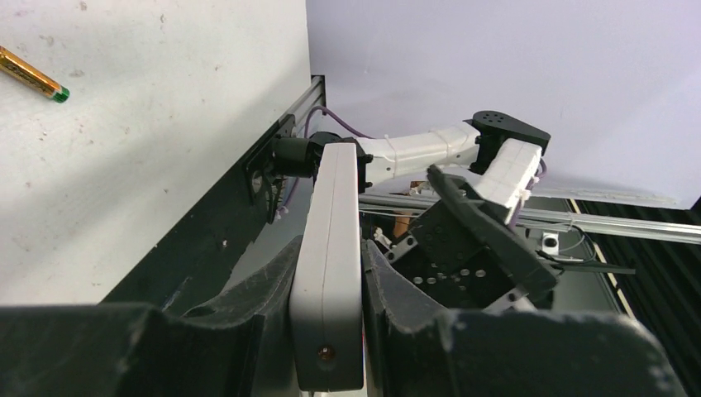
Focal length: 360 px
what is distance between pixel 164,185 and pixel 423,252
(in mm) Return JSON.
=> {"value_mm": 244}
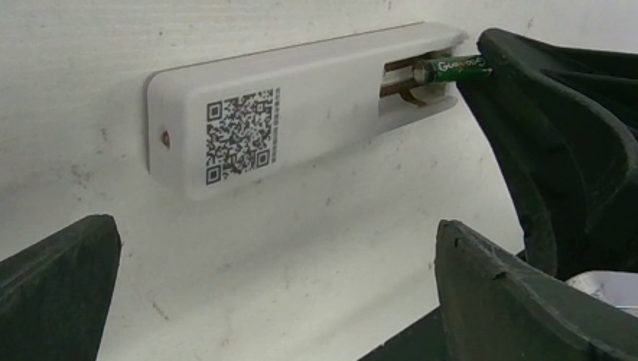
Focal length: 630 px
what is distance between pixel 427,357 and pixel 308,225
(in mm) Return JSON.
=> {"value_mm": 195}
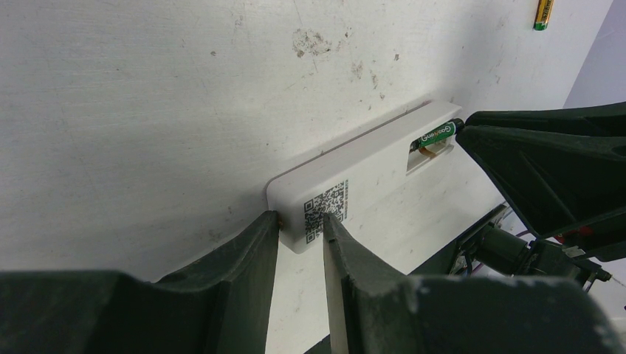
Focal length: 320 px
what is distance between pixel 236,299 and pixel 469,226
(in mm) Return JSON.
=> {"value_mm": 458}
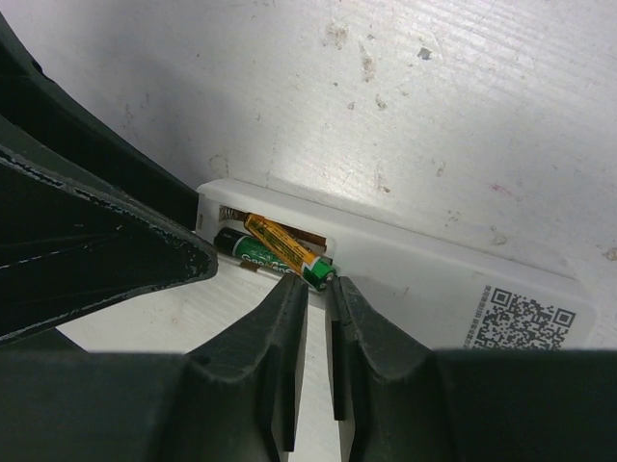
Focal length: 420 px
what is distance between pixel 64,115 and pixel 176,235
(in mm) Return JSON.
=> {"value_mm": 61}
